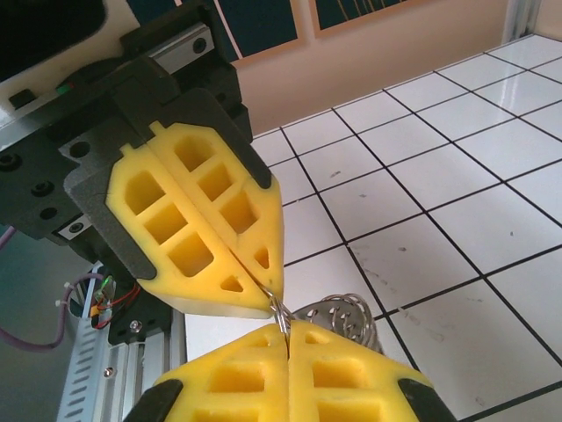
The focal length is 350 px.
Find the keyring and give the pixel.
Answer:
[281,309]

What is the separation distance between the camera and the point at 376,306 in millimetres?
335

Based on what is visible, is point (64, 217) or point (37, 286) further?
point (37, 286)

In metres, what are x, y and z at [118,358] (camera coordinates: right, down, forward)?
(-0.172, 0.152, 0.364)

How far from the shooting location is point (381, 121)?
0.558m

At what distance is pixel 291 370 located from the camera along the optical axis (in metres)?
0.066

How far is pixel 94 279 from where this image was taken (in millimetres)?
467

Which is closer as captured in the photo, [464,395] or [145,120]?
[145,120]

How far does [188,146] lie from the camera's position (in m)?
0.108

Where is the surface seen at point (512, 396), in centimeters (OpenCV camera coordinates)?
(17.2, 13.5, 25.6)

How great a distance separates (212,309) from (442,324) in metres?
0.267

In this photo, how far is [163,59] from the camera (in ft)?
0.407

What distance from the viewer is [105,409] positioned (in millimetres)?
329

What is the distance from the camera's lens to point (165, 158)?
10.3cm

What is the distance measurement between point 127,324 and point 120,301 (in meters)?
0.034

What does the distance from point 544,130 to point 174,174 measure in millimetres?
519

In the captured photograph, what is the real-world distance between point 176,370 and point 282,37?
638 mm

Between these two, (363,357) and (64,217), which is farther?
(64,217)
